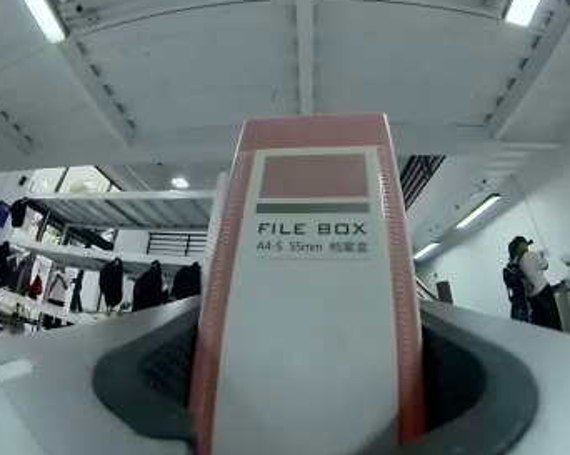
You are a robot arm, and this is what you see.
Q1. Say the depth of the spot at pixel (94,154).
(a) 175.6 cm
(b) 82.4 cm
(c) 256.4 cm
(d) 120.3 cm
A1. c

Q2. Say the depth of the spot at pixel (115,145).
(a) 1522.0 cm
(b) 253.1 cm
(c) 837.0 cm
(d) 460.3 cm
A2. b

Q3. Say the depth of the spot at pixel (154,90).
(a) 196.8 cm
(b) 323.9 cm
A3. a

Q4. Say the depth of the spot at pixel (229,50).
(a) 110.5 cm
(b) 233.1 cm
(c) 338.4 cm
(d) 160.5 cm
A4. d

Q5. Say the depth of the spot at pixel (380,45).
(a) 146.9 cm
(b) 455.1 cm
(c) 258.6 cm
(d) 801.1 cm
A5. a

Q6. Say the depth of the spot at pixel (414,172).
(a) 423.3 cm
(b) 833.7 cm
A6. a

